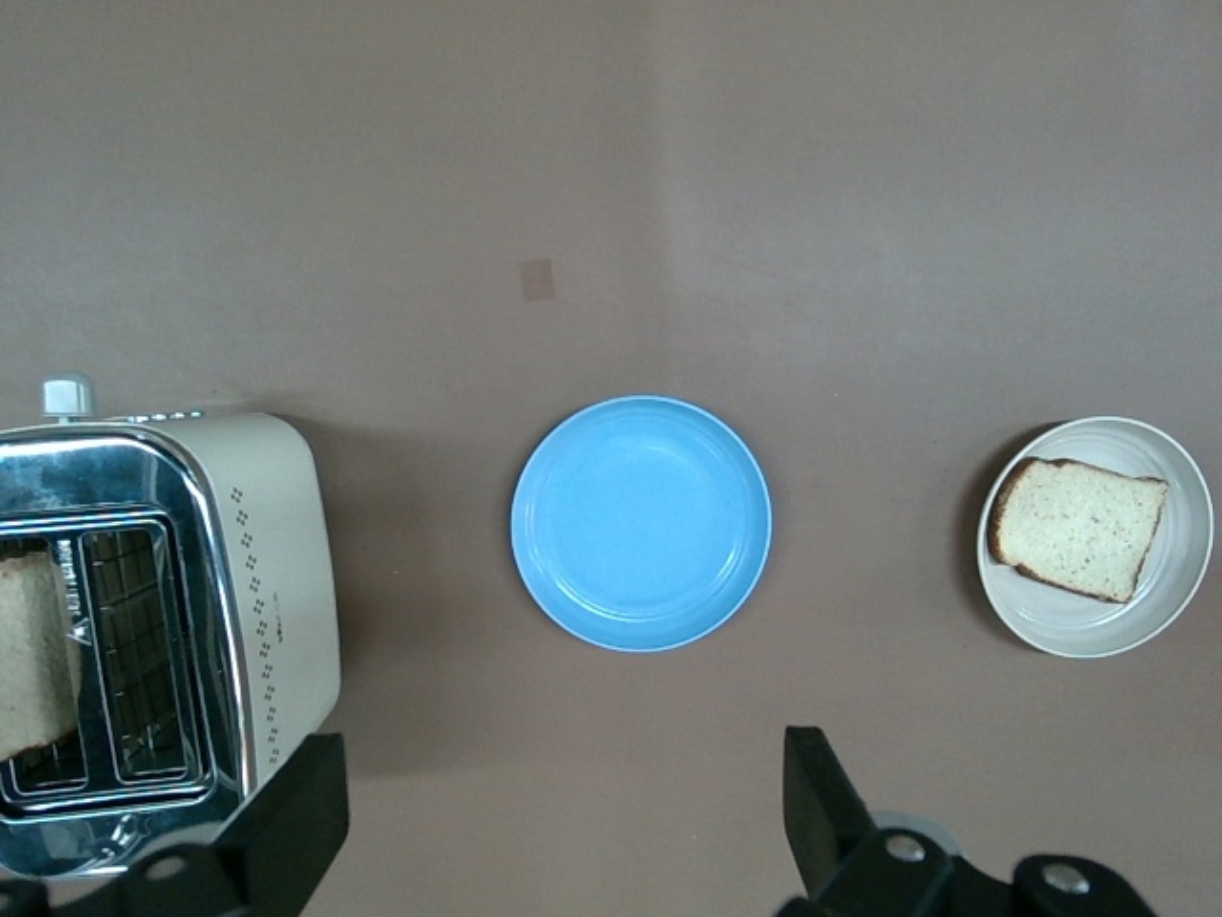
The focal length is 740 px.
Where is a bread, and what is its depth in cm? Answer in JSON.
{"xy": [1072, 524], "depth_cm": 59.0}
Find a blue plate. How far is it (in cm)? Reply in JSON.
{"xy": [642, 511], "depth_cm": 57.9}
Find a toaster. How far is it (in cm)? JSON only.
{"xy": [180, 526], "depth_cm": 38.8}
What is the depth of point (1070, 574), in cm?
59.5
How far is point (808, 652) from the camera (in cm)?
60.8
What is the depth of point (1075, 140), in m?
0.57
